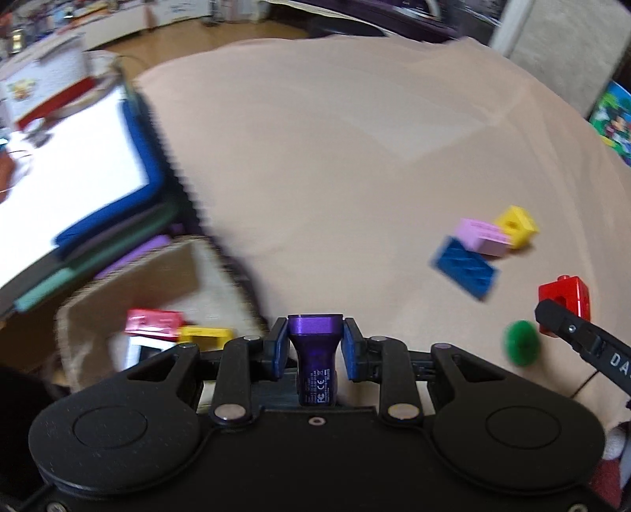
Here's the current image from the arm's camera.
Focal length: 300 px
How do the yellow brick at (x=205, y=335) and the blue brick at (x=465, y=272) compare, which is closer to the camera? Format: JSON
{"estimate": "blue brick"}

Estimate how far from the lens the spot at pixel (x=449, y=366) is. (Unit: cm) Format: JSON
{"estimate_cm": 8.0}

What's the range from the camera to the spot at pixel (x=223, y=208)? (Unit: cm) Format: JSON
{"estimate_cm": 31.5}

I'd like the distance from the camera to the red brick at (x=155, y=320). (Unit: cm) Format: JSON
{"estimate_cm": 31.3}

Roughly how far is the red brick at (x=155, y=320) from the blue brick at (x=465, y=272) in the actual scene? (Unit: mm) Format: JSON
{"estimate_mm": 349}

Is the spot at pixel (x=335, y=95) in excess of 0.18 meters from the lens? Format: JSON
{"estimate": true}

